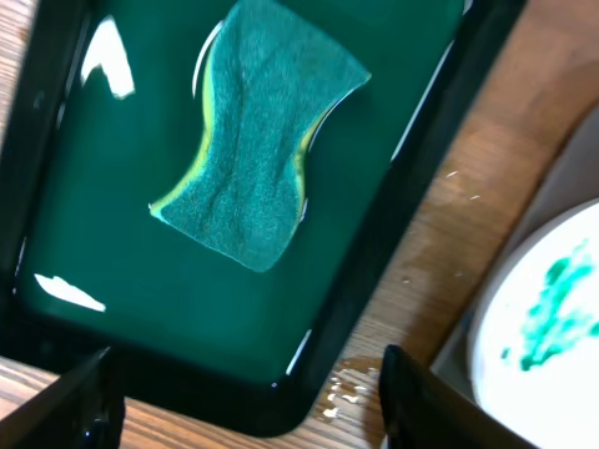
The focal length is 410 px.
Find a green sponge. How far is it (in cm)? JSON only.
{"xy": [281, 70], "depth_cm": 17.6}
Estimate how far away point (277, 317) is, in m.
0.24
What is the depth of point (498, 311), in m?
0.24
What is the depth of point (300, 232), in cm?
22.9
